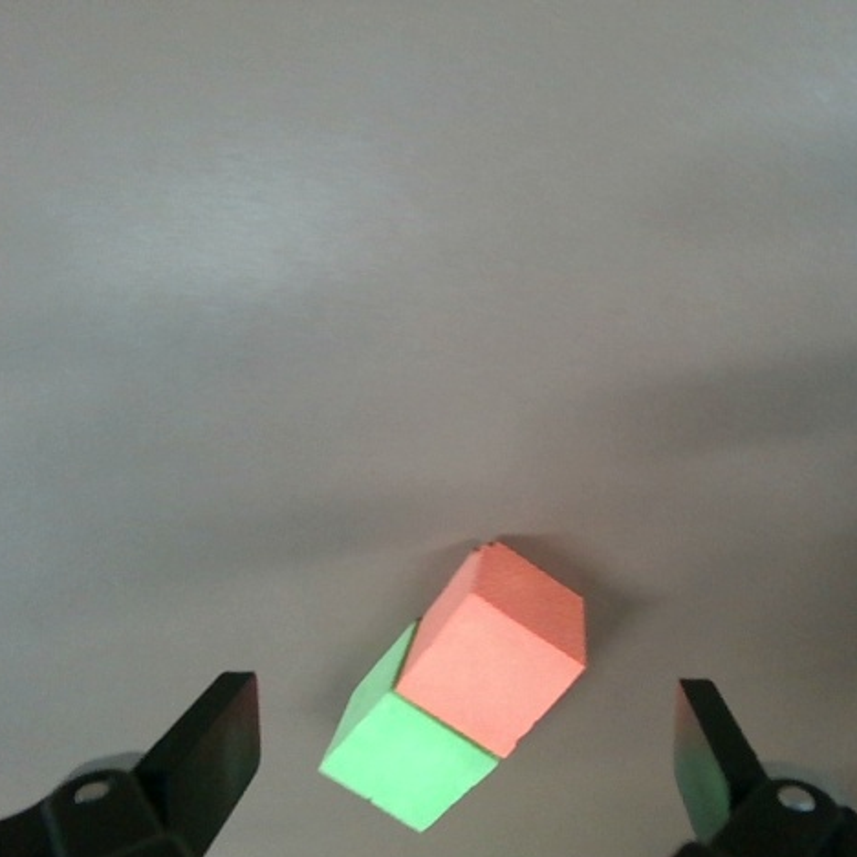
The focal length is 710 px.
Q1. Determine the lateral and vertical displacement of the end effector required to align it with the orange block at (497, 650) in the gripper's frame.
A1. Move the gripper 0.1 inches to the right and 1.4 inches down.

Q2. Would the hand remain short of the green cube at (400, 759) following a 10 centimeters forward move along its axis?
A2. yes

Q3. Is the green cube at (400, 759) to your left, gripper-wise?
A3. yes

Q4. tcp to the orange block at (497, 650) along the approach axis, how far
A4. Still 5.2 inches.

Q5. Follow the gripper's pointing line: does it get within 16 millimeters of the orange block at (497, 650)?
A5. no

